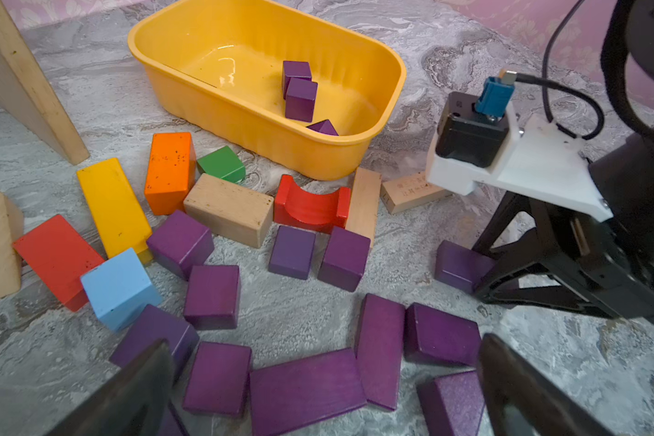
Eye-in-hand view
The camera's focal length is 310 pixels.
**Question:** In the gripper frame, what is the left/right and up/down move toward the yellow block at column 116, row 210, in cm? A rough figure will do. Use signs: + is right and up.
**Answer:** -15, -4

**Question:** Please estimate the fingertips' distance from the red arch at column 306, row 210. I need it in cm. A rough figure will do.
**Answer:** 16

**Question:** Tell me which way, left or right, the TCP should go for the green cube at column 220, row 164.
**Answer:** left

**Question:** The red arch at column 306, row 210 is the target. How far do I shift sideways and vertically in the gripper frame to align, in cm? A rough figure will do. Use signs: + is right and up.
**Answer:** -2, -5

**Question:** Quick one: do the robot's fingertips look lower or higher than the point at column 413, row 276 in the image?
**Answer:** lower

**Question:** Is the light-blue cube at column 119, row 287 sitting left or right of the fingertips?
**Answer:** left

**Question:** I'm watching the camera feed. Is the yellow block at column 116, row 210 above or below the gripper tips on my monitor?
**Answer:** above

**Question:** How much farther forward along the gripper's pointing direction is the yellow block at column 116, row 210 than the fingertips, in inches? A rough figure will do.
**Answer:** 5

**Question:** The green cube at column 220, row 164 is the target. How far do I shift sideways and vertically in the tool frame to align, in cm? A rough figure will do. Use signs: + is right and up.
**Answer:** -9, -3

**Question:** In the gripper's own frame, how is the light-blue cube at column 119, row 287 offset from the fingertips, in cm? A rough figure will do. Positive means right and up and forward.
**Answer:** -12, -5, 7

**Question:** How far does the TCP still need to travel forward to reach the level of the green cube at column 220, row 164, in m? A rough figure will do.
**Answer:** 0.18

